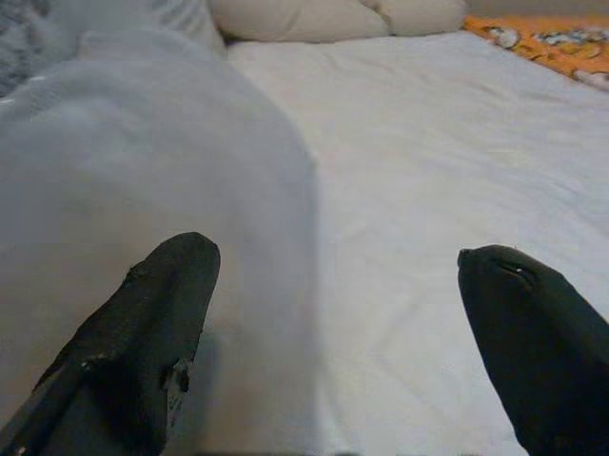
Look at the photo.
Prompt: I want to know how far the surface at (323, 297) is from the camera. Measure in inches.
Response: Estimated at 13.1in.

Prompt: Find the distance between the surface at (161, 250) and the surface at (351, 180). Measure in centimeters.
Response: That's roughly 40.3cm.

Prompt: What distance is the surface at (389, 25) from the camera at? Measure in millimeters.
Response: 1010mm, roughly.

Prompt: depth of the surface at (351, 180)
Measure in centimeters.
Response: It's 47.7cm away.

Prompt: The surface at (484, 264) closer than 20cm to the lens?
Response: Yes.

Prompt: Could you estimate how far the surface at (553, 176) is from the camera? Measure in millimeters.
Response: The camera is 488mm from the surface at (553, 176).

